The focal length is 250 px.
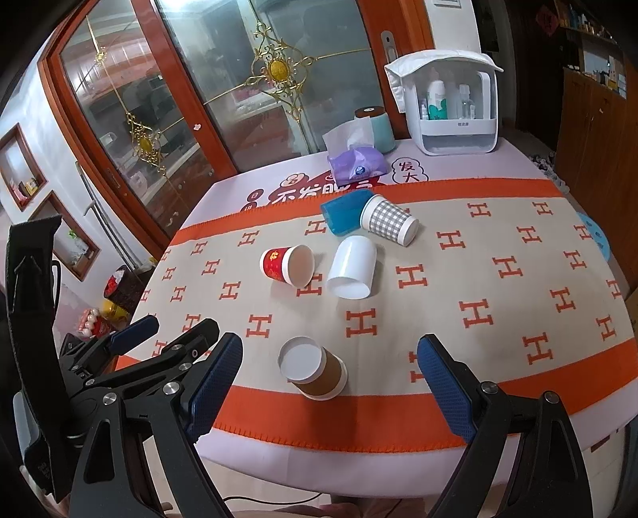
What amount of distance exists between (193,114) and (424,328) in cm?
98.9

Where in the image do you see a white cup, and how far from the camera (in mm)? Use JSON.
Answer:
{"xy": [353, 267], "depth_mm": 360}

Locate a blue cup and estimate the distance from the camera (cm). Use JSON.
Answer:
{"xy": [345, 213], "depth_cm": 45.9}

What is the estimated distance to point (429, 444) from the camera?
0.23 meters

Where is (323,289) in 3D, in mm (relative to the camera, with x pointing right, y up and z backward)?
(-10, -26, -421)

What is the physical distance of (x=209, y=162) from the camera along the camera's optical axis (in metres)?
0.84

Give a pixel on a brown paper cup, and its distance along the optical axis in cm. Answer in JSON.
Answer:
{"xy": [317, 373], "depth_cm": 25.2}

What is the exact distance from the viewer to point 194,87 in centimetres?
58.6

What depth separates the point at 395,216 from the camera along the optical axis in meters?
0.40

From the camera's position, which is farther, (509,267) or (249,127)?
(249,127)

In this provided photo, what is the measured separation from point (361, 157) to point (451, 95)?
12.73 inches

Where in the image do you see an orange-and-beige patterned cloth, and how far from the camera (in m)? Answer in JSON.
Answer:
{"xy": [499, 299], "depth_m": 0.315}

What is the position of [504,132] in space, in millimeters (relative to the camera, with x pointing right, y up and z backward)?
(2171, 1756, -2082)

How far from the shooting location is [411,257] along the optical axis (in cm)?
41.2

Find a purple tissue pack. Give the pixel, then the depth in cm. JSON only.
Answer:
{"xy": [357, 165], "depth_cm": 57.2}

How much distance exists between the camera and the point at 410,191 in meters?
0.52

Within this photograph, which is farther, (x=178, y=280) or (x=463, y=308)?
(x=178, y=280)

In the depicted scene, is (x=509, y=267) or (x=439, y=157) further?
(x=439, y=157)

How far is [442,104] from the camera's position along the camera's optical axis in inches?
19.00

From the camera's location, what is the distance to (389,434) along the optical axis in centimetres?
25.3

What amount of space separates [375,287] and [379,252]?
0.08m

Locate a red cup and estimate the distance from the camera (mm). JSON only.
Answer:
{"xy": [289, 265], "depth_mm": 391}

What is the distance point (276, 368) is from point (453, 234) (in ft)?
1.28
